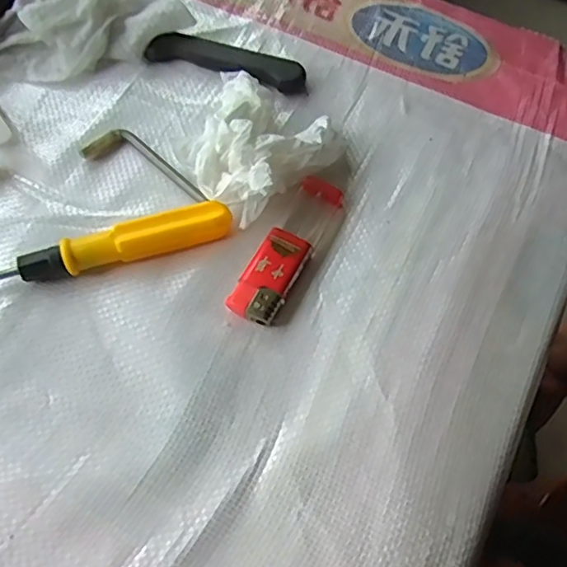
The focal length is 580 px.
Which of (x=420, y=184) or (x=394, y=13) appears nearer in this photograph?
(x=420, y=184)

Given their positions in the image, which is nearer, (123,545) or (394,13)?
(123,545)

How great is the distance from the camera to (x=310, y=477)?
0.784 ft

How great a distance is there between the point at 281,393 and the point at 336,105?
0.558 feet

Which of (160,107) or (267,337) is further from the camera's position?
(160,107)

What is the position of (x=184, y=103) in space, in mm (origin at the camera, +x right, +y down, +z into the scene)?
(-57, -103, 329)

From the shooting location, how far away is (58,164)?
312 millimetres

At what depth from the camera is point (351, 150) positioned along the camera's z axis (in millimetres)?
315

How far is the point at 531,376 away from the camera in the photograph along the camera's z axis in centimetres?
25.9

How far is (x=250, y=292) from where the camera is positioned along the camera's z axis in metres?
0.27

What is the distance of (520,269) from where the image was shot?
0.915 feet

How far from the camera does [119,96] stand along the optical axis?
1.083ft

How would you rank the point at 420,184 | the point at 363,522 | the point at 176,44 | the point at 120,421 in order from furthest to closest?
the point at 176,44
the point at 420,184
the point at 120,421
the point at 363,522

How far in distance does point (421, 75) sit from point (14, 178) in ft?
0.78

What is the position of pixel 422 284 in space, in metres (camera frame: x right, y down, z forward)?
(0.066, 0.001, 0.274)

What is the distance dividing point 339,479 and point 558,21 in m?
1.72

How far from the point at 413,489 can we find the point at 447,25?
27.8cm

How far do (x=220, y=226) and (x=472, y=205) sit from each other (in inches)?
5.07

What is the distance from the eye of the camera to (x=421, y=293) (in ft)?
0.89

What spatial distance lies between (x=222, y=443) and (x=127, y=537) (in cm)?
5.2

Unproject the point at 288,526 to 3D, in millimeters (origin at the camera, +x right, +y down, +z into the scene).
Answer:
(2, 97, 231)

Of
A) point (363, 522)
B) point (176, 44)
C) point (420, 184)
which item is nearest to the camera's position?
point (363, 522)

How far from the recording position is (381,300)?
272 mm
